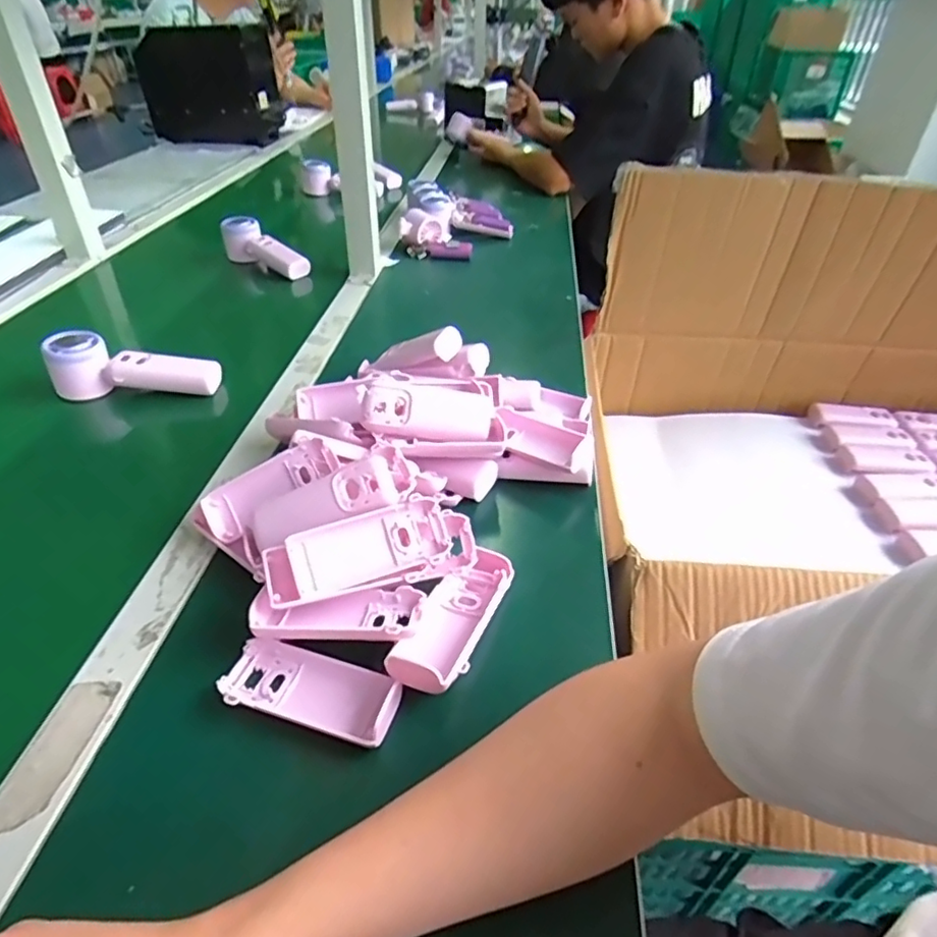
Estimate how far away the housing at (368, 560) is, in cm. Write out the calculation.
Opposite edges: (265, 583), (448, 531)
Physical span ~ 13.0 cm
Span in the image = sqrt((448 - 265)**2 + (583 - 531)**2) = 190 px
Focal length ~ 610 px
Depth = focal length * physical span / span in the image = 610 * 13.0 / 190 = 41.7 cm
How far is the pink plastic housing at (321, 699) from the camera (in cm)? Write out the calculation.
Opposite edges: (233, 667), (394, 717)
Physical span ~ 10.3 cm
Span in the image = sqrt((394 - 233)**2 + (717 - 667)**2) = 169 px
Depth = focal length * physical span / span in the image = 610 * 10.3 / 169 = 37.2 cm
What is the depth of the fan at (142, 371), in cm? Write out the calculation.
Opposite edges: (47, 371), (219, 363)
Physical span ~ 18.1 cm
Span in the image = sqrt((219 - 47)**2 + (371 - 363)**2) = 172 px
Depth = focal length * physical span / span in the image = 610 * 18.1 / 172 = 64.2 cm
